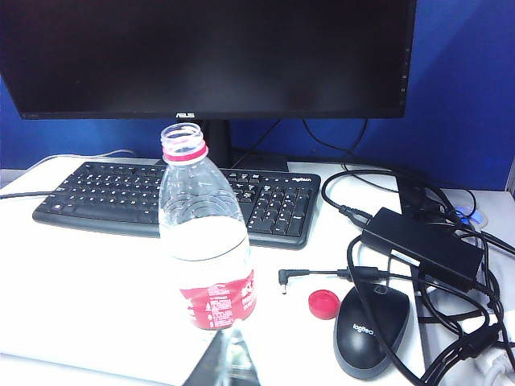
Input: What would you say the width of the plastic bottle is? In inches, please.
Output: 2.7 in
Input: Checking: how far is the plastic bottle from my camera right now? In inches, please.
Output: 11.5 in
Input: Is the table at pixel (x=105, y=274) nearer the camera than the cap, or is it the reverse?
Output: the cap
